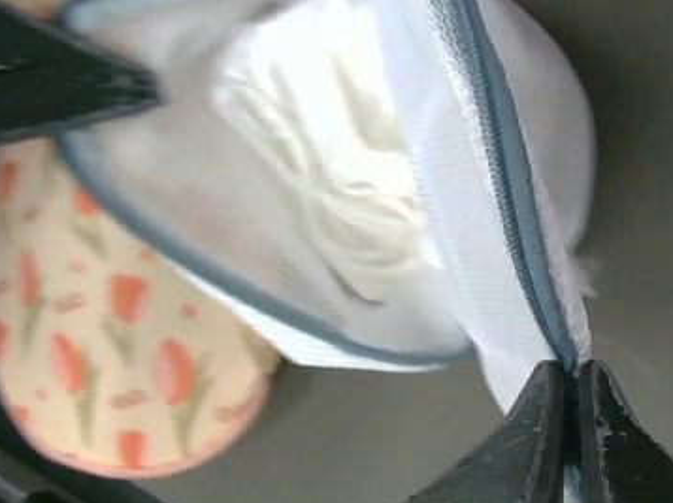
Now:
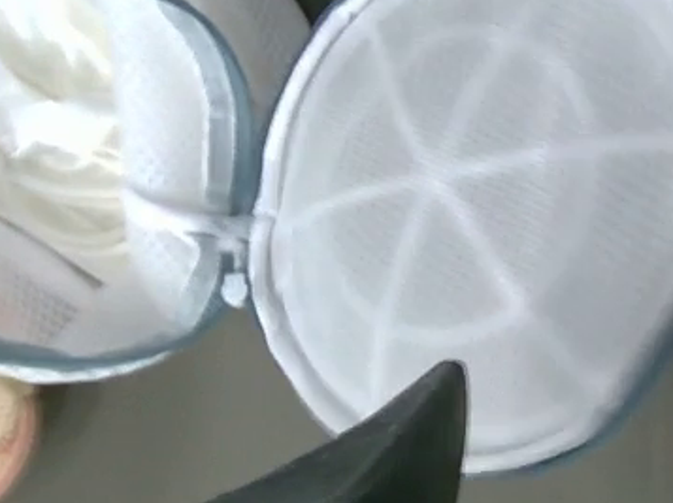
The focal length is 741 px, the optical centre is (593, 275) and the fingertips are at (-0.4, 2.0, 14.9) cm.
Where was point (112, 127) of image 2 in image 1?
[417, 178]
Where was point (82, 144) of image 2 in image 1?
[392, 186]
